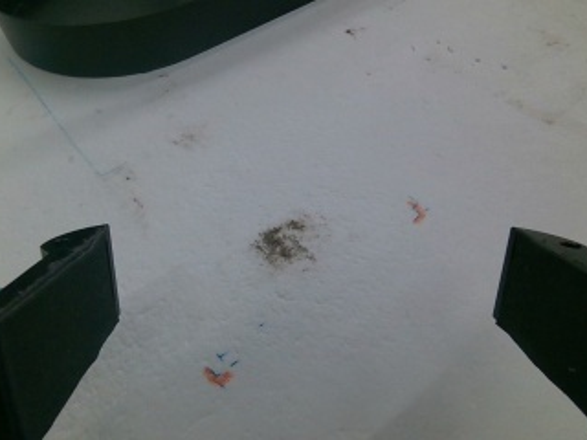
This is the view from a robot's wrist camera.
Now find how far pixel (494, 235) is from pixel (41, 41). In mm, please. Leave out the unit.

236

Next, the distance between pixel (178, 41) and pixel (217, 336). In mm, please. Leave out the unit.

166

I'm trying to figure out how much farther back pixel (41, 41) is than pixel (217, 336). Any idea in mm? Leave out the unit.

66

